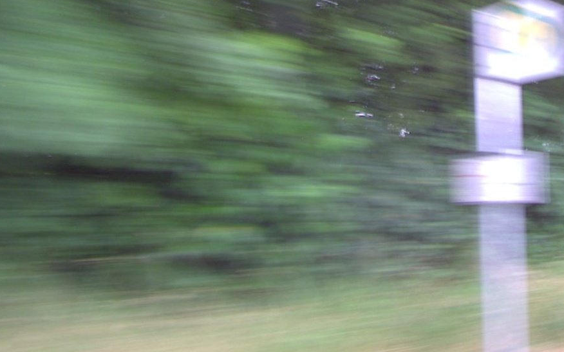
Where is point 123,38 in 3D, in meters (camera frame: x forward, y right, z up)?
(4.22, -0.95, 0.82)

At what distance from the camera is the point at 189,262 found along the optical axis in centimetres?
577

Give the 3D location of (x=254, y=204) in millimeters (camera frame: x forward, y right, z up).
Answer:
(5292, -202, -221)

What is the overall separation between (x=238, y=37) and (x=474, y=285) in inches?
140

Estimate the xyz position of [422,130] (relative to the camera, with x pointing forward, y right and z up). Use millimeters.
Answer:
(6991, 1575, 484)

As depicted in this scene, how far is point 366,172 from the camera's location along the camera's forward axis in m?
6.41

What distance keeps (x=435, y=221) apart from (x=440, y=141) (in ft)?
2.53

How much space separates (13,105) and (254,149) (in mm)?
2357

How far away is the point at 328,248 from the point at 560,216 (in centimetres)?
472

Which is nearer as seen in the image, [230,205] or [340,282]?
[230,205]

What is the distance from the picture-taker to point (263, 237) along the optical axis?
5.58 meters

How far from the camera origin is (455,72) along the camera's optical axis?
5941mm

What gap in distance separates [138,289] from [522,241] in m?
4.97

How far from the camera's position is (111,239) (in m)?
5.64

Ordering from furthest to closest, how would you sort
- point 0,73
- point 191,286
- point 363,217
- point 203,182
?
1. point 363,217
2. point 191,286
3. point 203,182
4. point 0,73

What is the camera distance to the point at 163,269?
615cm

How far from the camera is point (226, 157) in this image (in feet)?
17.1

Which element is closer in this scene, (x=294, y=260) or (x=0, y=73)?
(x=0, y=73)

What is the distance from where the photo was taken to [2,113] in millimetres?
3232

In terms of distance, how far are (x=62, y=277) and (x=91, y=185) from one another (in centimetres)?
70

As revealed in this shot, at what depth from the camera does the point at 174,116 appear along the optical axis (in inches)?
203

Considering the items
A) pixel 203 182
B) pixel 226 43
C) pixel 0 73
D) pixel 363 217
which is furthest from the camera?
pixel 363 217

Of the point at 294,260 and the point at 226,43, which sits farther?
the point at 294,260
